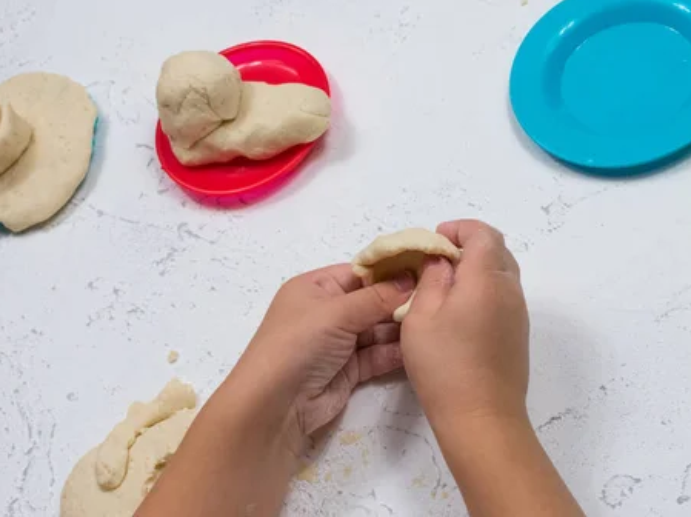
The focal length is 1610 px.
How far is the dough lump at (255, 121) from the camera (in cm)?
86.7
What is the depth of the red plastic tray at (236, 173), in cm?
88.8
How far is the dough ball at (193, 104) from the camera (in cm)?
85.7
